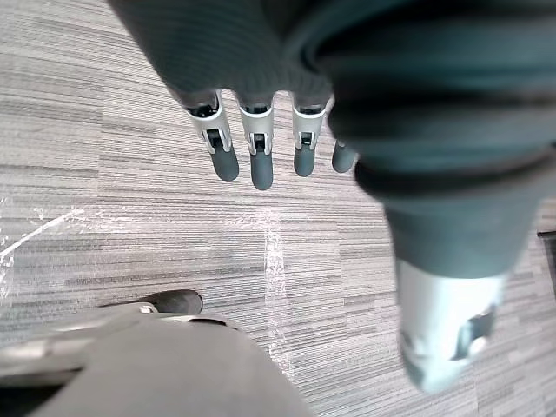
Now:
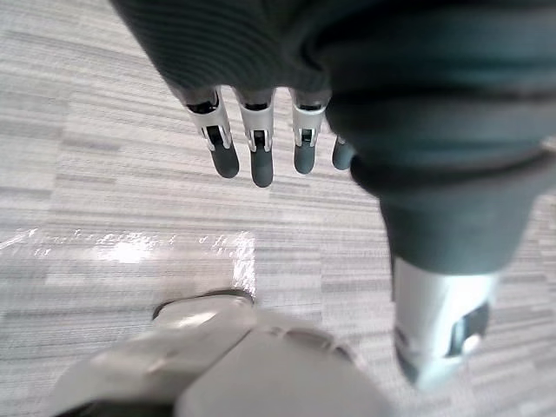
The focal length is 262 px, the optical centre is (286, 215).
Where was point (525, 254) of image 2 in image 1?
hidden
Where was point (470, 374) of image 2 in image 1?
hidden
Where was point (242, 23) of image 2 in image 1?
on the gripper
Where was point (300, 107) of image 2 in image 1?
on the gripper
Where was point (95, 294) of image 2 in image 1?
[147, 263]
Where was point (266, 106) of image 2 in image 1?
on the gripper
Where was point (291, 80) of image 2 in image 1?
on the gripper
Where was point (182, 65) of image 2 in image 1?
on the gripper
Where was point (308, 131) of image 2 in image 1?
on the gripper
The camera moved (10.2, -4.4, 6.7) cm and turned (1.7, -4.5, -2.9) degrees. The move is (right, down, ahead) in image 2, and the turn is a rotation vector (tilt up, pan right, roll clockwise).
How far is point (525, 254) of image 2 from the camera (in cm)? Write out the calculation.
Same point in image 1: hidden, so can't triangulate
Depth ≈ 92.9 cm
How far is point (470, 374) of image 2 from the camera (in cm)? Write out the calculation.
Same point in image 1: hidden, so can't triangulate
Depth ≈ 74.7 cm
